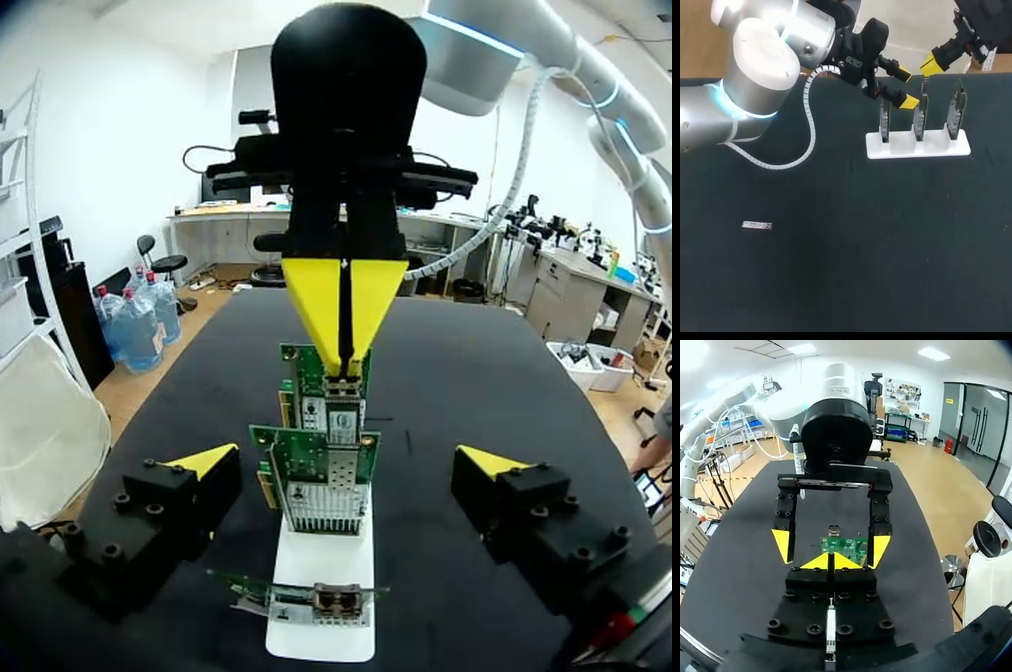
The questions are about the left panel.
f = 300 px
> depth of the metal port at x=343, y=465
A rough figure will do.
138 mm
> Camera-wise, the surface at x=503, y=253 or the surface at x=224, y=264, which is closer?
the surface at x=503, y=253
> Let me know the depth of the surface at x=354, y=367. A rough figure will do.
105 mm
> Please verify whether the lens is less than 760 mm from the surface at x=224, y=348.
yep
